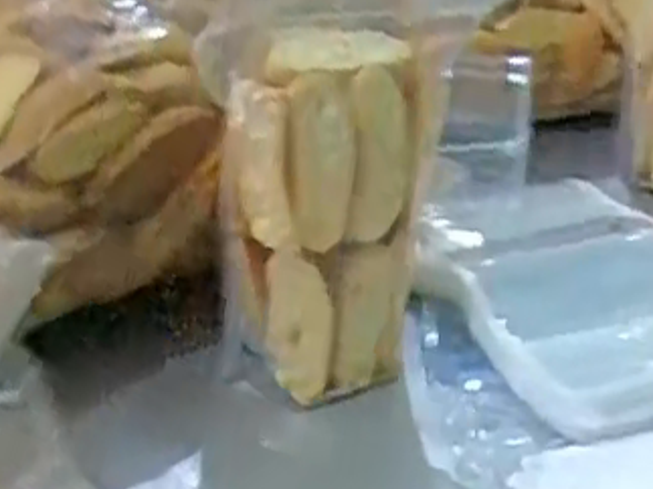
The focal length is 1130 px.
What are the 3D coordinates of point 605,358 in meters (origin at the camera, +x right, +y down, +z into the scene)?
(0.170, 0.069, 0.675)

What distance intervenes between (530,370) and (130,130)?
27.7 cm

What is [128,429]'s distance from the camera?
0.628 meters

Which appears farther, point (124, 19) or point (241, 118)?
point (124, 19)

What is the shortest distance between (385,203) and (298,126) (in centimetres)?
9.5

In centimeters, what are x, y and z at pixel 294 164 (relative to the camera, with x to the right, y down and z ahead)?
(-1.6, -4.1, 58.5)

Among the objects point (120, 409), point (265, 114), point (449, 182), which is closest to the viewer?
point (265, 114)

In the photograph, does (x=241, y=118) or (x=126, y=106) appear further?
(x=126, y=106)

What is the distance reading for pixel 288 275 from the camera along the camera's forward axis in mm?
629

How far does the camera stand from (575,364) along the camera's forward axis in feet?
2.194

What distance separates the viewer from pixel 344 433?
0.657 m

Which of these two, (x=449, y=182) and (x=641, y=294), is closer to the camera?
(x=641, y=294)

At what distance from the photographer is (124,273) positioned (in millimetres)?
650

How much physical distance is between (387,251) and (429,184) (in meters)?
0.199

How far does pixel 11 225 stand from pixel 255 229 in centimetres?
12.5

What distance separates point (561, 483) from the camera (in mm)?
578

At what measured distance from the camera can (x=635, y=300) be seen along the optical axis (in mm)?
734

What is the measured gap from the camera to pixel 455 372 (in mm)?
705

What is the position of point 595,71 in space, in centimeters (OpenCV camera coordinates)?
(26.0, -16.7, 107.9)

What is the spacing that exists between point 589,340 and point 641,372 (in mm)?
46

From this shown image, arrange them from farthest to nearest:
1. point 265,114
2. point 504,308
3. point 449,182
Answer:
point 449,182
point 504,308
point 265,114

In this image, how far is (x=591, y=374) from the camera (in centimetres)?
65.8
